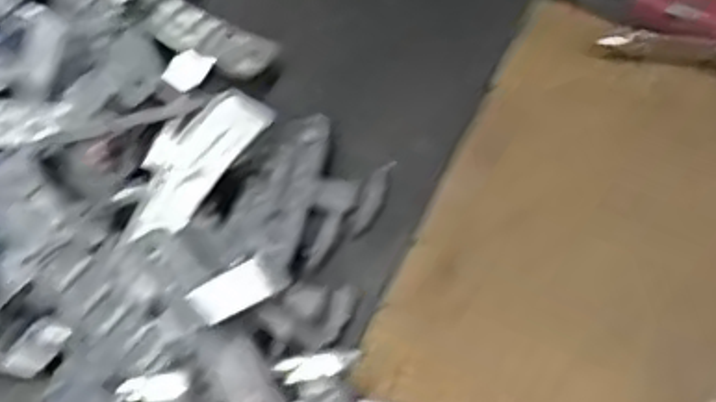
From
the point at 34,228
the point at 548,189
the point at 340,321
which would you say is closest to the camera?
the point at 34,228

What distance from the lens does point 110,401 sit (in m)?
0.494

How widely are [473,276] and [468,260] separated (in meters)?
0.011

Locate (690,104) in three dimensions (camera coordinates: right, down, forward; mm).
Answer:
(194, -57, 645)

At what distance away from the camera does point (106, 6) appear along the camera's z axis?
1.911 ft

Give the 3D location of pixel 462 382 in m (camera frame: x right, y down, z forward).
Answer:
(0.051, 0.090, 0.542)

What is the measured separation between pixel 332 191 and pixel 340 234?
2.6cm

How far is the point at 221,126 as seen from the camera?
0.541 m

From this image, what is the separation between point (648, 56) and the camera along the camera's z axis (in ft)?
2.148

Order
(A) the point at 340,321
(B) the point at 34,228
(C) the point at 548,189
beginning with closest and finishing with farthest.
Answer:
1. (B) the point at 34,228
2. (A) the point at 340,321
3. (C) the point at 548,189

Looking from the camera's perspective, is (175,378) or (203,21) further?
(203,21)

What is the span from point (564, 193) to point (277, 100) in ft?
0.578

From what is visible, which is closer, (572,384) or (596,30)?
(572,384)

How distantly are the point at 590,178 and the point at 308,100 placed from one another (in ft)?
0.556

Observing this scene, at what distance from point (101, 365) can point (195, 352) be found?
0.149ft

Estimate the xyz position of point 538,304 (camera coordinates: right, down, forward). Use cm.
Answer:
(9.4, 5.4, 57.6)

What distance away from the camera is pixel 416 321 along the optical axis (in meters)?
0.562

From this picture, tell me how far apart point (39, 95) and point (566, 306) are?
1.011ft

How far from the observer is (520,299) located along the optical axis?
0.576 meters

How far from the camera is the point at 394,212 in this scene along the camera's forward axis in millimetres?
617

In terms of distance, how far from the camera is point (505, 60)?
663mm

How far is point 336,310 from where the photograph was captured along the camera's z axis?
553 millimetres

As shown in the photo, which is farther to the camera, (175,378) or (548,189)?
(548,189)
